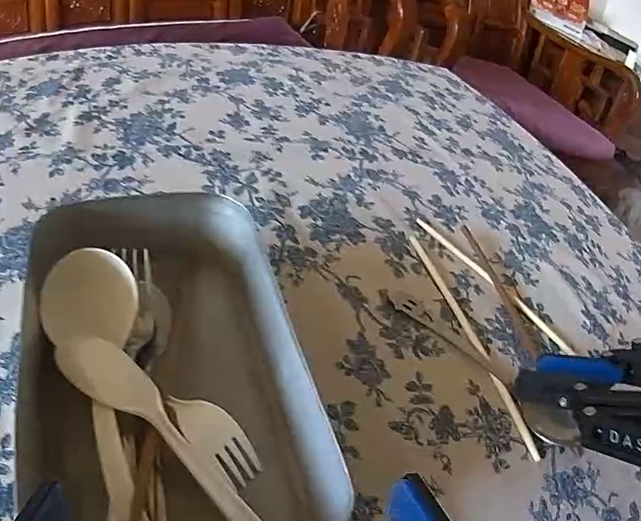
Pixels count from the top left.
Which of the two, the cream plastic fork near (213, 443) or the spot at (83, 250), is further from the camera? spot at (83, 250)
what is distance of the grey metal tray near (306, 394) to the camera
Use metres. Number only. 0.206
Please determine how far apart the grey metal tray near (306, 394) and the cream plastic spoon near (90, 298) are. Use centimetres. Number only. 12.3
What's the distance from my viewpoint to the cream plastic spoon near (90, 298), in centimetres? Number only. 23.6
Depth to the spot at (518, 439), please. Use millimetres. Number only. 271
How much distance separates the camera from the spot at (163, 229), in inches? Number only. 11.4
